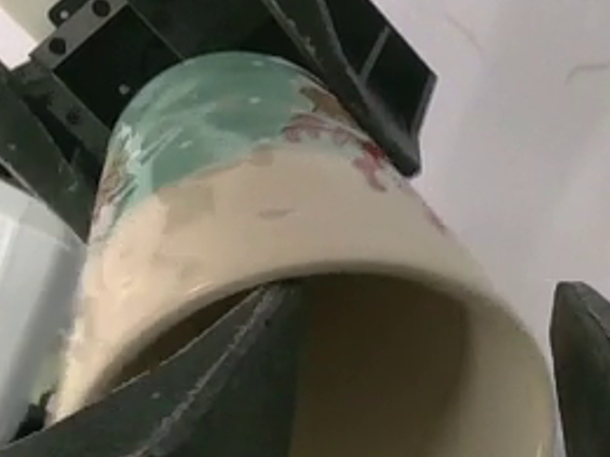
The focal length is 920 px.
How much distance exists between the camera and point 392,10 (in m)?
0.67

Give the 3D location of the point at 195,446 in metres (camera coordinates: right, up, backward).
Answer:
(-0.010, -0.020, -0.088)

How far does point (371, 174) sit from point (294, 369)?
0.166 ft

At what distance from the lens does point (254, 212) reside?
0.15 metres

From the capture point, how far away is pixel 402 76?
0.941 feet

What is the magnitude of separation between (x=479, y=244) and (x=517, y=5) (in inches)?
8.38

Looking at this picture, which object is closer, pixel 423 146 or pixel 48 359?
pixel 48 359

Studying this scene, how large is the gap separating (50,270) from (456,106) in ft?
1.20

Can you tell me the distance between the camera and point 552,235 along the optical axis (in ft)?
2.45

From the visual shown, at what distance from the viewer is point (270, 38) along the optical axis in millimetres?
307

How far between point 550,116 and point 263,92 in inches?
20.25

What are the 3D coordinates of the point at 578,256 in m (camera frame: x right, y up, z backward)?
(0.230, -0.024, -0.753)

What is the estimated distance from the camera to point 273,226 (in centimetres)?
14.9

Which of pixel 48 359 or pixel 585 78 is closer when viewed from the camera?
pixel 48 359

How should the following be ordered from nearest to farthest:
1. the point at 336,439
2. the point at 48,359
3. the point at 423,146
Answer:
the point at 336,439 → the point at 48,359 → the point at 423,146

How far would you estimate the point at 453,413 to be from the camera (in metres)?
0.18

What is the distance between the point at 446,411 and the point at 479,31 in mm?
527

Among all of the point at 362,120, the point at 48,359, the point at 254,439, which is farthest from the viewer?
the point at 48,359

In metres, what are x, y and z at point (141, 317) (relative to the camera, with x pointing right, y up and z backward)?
(-0.024, -0.013, -0.142)

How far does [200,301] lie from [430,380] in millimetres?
65

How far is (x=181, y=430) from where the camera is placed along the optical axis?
3.48 inches

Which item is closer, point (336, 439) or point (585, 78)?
point (336, 439)

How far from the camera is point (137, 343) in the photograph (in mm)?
142
